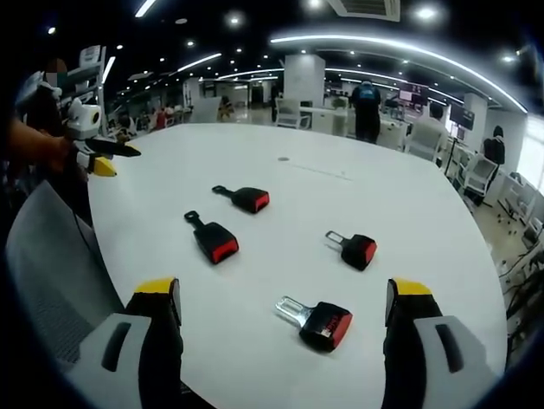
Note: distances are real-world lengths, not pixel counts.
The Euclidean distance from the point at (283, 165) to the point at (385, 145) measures 2.64 metres.
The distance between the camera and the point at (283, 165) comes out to 0.62 metres.
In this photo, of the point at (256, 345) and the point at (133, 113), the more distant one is the point at (133, 113).
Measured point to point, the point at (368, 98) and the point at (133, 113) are 6.45 metres apart.
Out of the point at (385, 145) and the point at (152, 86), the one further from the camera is the point at (152, 86).
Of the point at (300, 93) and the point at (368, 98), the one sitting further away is the point at (300, 93).
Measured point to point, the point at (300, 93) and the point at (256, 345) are 5.48 metres apart.
